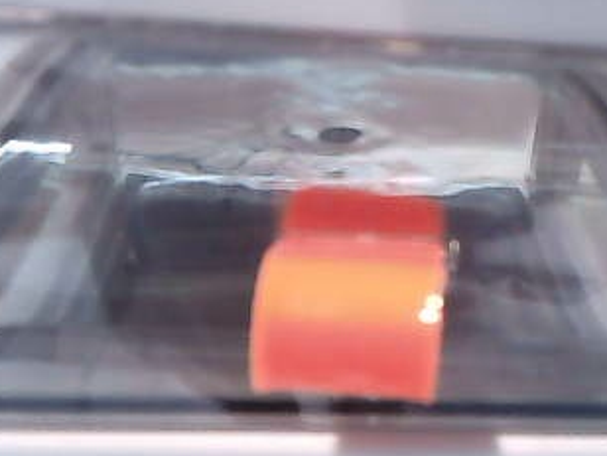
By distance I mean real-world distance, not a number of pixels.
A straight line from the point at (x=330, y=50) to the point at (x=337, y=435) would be 0.041 m long.
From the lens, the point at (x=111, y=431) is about 0.093 m away.
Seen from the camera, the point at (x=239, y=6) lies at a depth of 0.076 m.
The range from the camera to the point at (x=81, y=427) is 0.093 m.
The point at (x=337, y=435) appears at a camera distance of 0.094 m.
